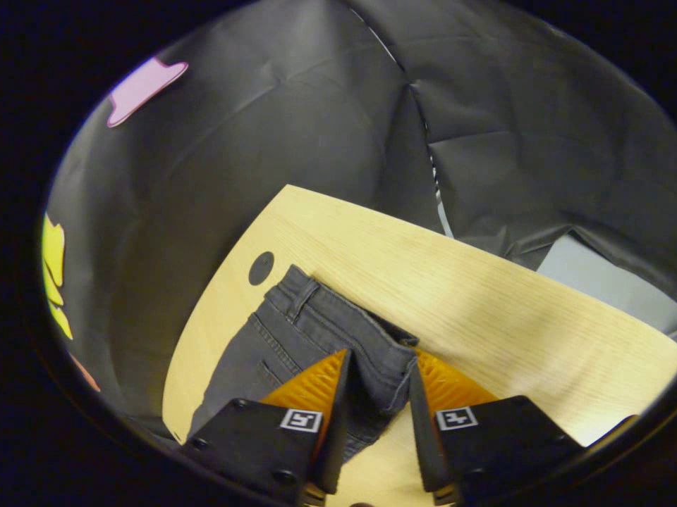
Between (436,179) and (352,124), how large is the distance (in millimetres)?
370

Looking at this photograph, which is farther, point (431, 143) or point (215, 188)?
point (431, 143)

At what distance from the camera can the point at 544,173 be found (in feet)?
1.519

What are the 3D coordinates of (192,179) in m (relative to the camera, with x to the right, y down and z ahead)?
(-0.307, -0.170, 0.373)

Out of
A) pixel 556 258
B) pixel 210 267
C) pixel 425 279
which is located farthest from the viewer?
pixel 556 258

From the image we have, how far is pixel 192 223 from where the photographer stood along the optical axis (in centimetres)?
41.1

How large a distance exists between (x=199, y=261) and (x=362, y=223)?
15.53 inches

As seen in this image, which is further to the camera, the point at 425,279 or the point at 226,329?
the point at 226,329

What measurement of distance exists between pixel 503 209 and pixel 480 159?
268 millimetres

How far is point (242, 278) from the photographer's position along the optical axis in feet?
1.353

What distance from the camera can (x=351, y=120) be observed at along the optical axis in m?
0.479

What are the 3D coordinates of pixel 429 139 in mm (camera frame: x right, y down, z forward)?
(254, -392, 560)

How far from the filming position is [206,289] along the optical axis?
49.1 cm

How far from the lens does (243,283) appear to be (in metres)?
0.402

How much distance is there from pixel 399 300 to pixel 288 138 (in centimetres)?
45.1

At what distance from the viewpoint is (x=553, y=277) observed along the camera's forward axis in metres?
0.617

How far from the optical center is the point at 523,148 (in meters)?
0.440
